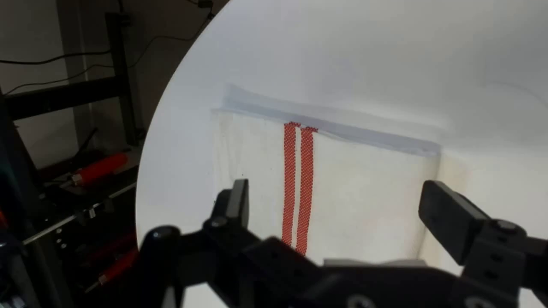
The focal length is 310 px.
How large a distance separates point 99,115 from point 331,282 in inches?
66.35

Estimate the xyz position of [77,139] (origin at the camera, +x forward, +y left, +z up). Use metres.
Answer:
(1.538, 0.961, 0.075)

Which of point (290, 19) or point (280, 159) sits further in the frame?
point (280, 159)

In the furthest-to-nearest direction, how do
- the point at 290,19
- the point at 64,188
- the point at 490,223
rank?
1. the point at 64,188
2. the point at 290,19
3. the point at 490,223

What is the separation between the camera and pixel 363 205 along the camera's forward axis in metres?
0.233

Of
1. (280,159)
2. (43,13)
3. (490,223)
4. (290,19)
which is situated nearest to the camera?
(490,223)

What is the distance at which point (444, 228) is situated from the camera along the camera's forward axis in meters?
0.140

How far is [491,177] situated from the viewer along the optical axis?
7.77 inches

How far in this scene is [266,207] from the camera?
0.279 metres

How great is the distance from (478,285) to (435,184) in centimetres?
8.1

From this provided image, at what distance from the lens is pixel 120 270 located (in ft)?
1.918

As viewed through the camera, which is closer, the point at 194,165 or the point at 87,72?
the point at 194,165

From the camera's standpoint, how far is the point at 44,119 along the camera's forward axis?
1391 millimetres

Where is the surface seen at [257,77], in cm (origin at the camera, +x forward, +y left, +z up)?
(25.5, 1.3, 6.3)

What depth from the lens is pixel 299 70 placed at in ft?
0.771

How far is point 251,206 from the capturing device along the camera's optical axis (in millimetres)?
288

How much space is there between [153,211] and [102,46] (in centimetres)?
124.5

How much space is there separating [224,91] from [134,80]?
4.204 feet

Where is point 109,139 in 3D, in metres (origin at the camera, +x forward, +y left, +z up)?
(1.548, 0.809, 0.075)

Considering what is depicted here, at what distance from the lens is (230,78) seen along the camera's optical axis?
0.883ft

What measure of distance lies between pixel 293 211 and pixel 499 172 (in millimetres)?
147

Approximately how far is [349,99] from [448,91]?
62mm

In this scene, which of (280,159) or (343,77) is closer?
(343,77)
